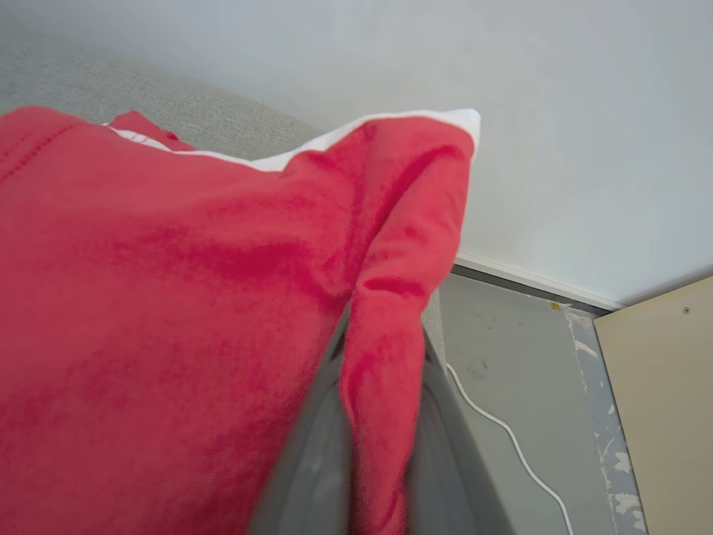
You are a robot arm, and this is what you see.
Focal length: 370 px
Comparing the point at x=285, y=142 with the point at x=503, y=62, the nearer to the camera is the point at x=285, y=142.
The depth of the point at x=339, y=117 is 44.4 centimetres.
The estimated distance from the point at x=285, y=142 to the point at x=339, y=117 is 17.0 centimetres.
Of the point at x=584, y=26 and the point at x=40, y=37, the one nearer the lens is the point at x=40, y=37.
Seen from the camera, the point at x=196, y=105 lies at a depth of 26.9 centimetres.
